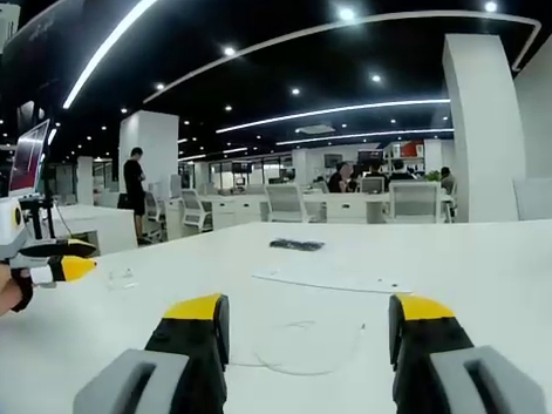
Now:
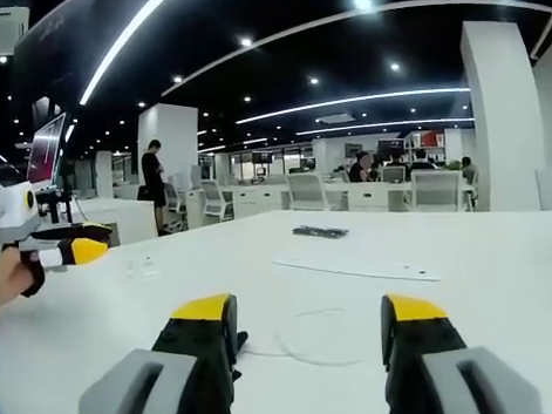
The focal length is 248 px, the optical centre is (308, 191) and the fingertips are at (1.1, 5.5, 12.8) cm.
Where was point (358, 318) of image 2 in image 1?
[334, 330]
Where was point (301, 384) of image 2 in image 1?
[279, 392]
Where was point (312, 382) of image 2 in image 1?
[289, 391]
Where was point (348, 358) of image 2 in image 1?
[324, 368]
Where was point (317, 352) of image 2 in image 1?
[293, 362]
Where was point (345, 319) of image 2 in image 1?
[322, 331]
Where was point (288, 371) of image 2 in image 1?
[268, 380]
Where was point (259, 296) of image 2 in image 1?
[238, 308]
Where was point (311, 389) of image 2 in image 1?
[288, 397]
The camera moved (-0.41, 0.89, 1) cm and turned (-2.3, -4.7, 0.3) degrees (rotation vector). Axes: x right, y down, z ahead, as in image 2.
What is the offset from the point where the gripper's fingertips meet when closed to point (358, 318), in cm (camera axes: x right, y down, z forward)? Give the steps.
In image 1: (334, 330)
Lens distortion: too large to triangulate
Estimated depth ~ 24.9 cm
Right of the camera ~ 5.6 cm
Down from the camera ~ 14.3 cm
From the fingertips = (right, down, depth) - fingertips = (5.6, 14.3, 24.9) - (1.1, 5.5, 12.8) = (4.5, 8.8, 12.1) cm
If I closed now, would that point be between the fingertips? no
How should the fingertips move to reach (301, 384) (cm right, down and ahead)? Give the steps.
In image 1: (279, 392)
Lens distortion: too large to triangulate
Estimated depth ~ 15.2 cm
Right of the camera ~ -0.5 cm
Down from the camera ~ 15.2 cm
From the fingertips = (right, down, depth) - fingertips = (-0.5, 15.2, 15.2) - (1.1, 5.5, 12.8) = (-1.6, 9.7, 2.4) cm
If I closed now, would that point be between the fingertips? no
